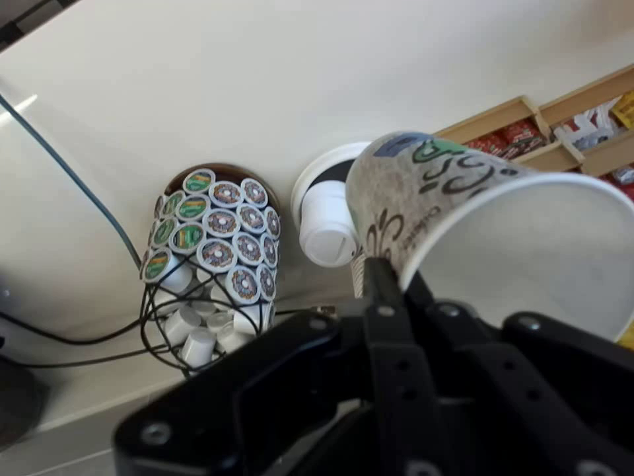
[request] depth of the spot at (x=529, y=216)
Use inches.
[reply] approximately 7.9 inches
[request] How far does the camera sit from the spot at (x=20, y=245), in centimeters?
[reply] approximately 82.3 centimeters
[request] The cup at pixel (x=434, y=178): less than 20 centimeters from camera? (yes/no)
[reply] yes
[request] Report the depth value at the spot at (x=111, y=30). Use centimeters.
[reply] approximately 61.4 centimeters
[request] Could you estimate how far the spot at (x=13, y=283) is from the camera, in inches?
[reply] approximately 34.6 inches
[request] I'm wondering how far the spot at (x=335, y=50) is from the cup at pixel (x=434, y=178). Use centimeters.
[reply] approximately 53.4 centimeters
